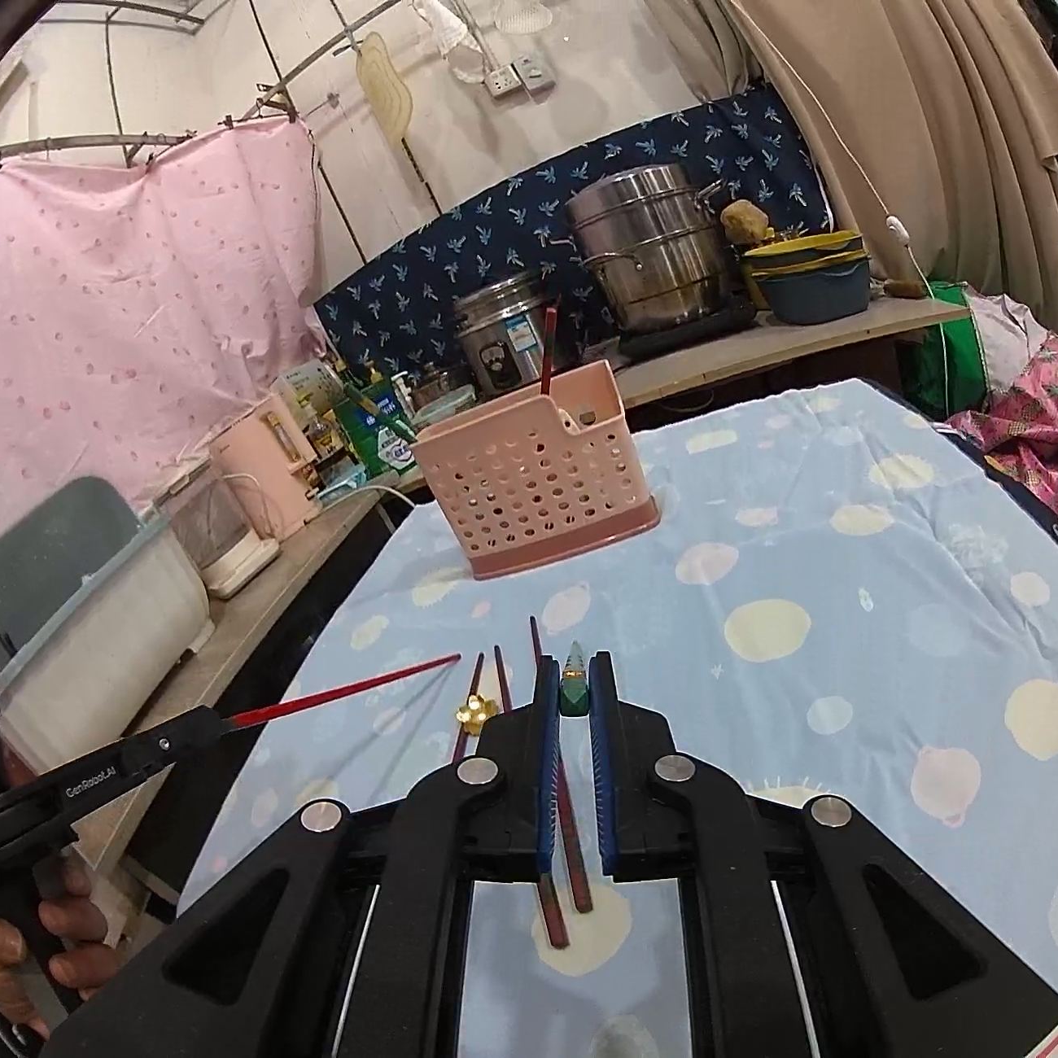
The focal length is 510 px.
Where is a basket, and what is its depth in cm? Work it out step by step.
Position in the image: (539, 481)
Opposite edges: (442, 509), (632, 441)
Span in the image = sqrt((632 - 442)**2 + (509 - 441)**2) = 202 px
Actual span ~ 18.0 cm
Distance = focal length * actual span / span in the image = 510 * 18.0 / 202 = 45.4 cm
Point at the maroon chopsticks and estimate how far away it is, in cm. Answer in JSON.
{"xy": [571, 847], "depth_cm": 21.7}
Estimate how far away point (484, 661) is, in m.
0.371
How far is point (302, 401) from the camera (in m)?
1.080
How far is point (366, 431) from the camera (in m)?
0.879
